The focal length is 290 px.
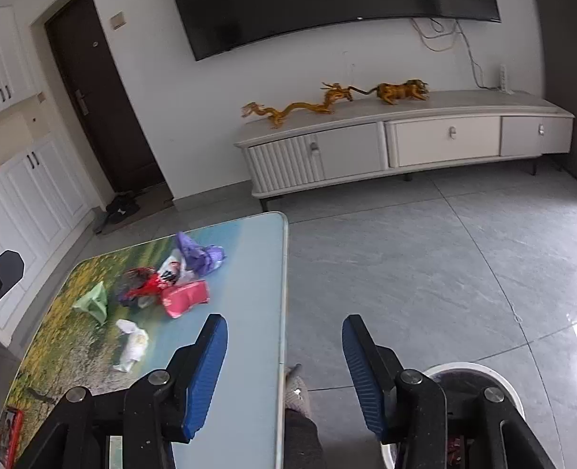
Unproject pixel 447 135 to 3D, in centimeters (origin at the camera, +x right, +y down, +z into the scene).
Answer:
(70.2, -44.6, 110.1)

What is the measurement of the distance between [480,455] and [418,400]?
26 millimetres

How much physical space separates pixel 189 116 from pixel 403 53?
3.709ft

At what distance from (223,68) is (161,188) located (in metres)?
1.277

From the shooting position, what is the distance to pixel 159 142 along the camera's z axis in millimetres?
1492

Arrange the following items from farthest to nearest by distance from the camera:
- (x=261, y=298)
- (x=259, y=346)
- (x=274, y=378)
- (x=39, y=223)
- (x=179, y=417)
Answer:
(x=39, y=223) → (x=261, y=298) → (x=259, y=346) → (x=274, y=378) → (x=179, y=417)

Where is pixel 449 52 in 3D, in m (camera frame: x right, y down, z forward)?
(0.813, -0.928, 1.094)

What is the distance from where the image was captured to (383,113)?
3.547 feet

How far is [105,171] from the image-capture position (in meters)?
2.251

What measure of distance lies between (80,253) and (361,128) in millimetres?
2046

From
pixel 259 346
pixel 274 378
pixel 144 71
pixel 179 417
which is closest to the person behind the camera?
pixel 179 417

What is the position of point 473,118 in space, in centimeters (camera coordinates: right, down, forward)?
(82.0, -52.6, 103.6)

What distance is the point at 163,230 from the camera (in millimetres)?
1612

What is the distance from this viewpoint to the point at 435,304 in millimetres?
795

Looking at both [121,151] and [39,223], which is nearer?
[39,223]

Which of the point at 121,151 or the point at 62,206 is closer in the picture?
the point at 62,206

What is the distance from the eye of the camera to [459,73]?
3.782 feet

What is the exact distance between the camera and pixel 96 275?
21.49 inches

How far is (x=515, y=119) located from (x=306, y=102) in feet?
3.398

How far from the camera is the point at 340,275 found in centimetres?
99.5

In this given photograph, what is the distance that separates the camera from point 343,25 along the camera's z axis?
3.533 feet

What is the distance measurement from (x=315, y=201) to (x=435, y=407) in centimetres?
138.5

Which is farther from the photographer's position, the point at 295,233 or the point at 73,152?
the point at 73,152
